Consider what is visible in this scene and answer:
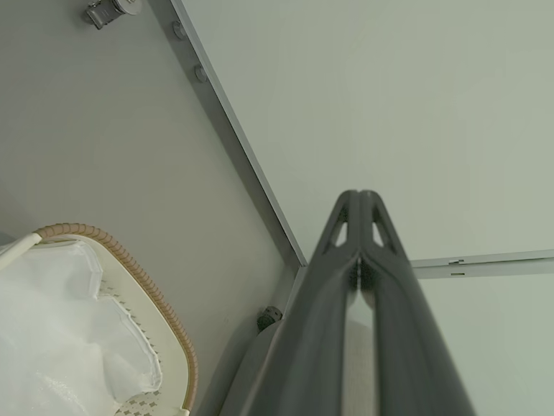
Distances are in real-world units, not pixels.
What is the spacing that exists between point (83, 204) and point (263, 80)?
1.263 feet

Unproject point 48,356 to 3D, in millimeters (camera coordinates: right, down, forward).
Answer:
(-261, 172, 447)

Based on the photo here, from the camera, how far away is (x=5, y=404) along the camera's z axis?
40.0 cm

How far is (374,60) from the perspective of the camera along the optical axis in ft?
2.054

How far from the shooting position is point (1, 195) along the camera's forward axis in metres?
0.501

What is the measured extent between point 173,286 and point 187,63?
0.457 metres

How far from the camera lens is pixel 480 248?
774mm

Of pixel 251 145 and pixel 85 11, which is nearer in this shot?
pixel 85 11

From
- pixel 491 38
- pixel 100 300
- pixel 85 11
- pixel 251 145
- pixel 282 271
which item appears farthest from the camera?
pixel 282 271

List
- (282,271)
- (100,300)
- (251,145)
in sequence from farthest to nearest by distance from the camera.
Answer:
1. (282,271)
2. (251,145)
3. (100,300)

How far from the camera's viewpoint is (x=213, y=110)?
898mm

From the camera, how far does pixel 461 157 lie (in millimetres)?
669

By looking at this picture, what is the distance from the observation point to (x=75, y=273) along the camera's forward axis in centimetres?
42.5

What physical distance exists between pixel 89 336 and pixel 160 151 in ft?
1.269

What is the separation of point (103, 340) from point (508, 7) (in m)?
0.774

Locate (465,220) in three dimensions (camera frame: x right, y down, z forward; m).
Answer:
(0.440, 0.029, 0.745)

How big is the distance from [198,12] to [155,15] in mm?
96

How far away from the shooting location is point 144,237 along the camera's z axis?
2.235 ft

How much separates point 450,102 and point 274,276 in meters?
0.669

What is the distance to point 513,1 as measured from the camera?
0.491 metres

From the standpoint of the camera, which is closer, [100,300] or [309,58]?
[100,300]

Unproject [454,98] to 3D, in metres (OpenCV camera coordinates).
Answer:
(0.337, -0.211, 0.612)

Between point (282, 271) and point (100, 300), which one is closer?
point (100, 300)
